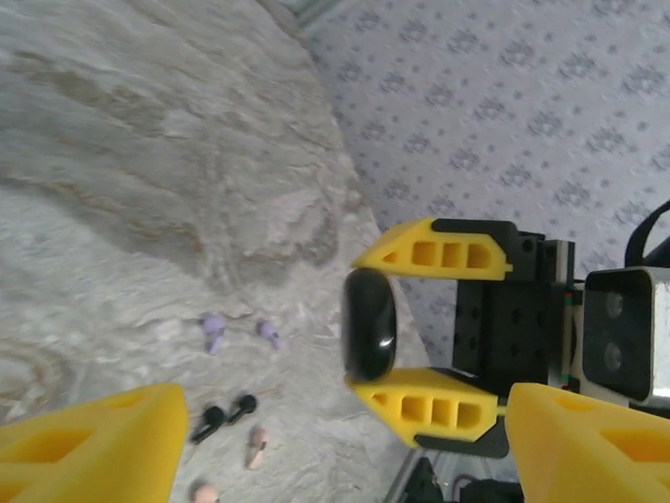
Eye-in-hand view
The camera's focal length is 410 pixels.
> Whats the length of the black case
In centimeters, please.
~5 centimetres
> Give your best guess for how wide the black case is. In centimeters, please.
~2 centimetres
